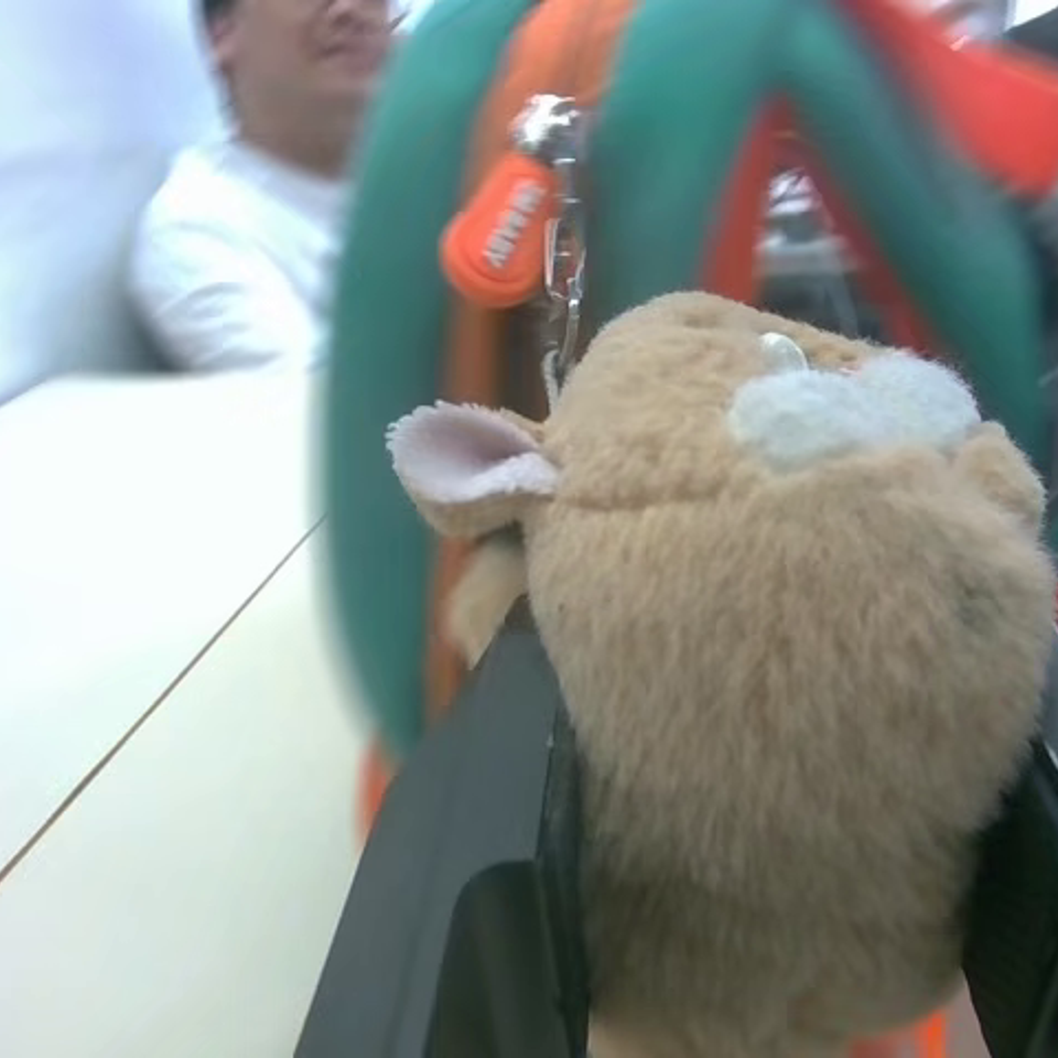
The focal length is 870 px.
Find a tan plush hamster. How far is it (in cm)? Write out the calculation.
Location: (787, 662)
Opposite edges: (577, 734), (1053, 572)
Span in the image = sqrt((1053 - 577)^2 + (734 - 572)^2) = 503 px
True span ≈ 3.9 cm
Depth = focal length * true span / span in the image = 870 * 3.9 / 503 = 6.7 cm
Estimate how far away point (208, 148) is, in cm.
86.3
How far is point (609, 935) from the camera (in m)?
0.07
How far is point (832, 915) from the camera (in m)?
0.07
